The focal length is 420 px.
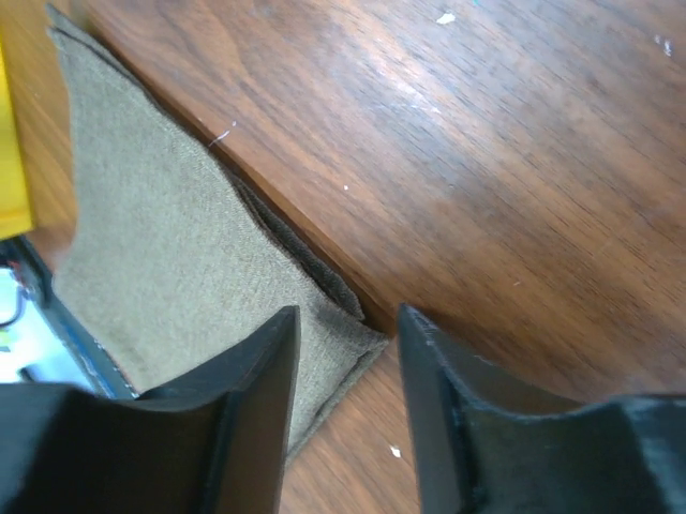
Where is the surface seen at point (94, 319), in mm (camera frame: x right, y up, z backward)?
(-228, -50, -371)

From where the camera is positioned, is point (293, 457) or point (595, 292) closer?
point (595, 292)

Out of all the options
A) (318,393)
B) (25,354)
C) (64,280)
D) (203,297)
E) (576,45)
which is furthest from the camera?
(25,354)

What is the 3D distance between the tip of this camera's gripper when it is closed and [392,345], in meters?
0.03

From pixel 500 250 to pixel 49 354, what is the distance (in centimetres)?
73.8

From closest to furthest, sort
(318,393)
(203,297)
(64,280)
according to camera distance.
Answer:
(318,393) < (203,297) < (64,280)

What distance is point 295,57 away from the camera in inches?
5.56

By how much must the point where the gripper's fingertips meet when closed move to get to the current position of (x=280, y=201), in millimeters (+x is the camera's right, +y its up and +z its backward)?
(-28, 43, -24)

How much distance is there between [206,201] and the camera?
206mm

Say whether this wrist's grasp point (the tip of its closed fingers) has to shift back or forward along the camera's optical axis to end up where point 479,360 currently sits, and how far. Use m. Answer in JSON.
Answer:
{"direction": "back", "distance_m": 0.055}

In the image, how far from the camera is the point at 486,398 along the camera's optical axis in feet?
0.23

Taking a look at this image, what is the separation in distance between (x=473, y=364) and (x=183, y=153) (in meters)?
0.17

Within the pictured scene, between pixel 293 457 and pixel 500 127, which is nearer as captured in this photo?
pixel 500 127

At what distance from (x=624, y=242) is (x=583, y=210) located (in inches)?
0.46

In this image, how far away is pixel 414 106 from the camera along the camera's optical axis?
12.0cm

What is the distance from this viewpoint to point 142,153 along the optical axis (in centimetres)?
23.0

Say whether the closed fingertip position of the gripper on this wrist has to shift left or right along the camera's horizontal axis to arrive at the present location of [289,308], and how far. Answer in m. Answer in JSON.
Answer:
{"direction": "left", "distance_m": 0.019}

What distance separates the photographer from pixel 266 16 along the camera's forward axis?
0.14m

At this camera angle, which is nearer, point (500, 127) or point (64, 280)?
point (500, 127)

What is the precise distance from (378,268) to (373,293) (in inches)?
0.46

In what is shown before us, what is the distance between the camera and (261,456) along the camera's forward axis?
83 mm

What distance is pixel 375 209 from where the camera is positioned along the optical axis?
5.63 inches

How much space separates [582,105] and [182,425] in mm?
101

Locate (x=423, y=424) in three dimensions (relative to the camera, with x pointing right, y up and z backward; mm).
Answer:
(16, -36, -93)

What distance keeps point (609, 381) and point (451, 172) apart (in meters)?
0.07

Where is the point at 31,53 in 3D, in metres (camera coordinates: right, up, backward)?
(-0.217, 0.143, -0.282)

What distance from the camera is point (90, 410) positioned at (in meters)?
0.04
